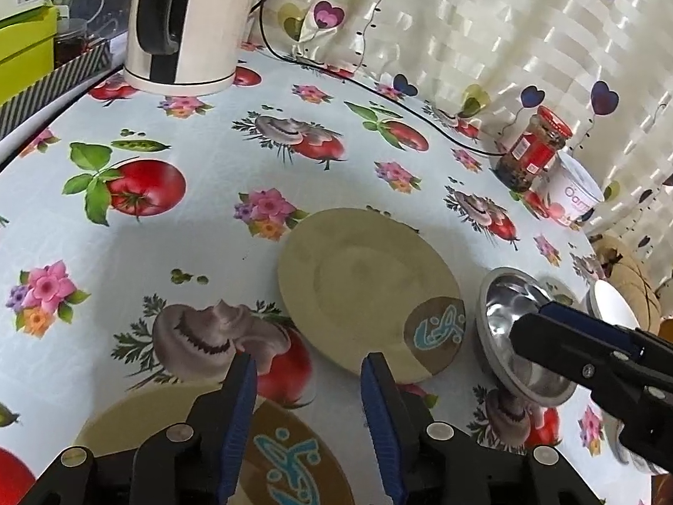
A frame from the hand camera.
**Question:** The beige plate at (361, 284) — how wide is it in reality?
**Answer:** About 6 inches.

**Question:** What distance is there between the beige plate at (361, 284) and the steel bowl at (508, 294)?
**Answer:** Close to 5 inches.

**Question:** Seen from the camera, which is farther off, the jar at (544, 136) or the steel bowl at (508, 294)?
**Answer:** The jar, it's more distant.

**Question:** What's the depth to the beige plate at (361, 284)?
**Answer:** 10 inches from the camera.

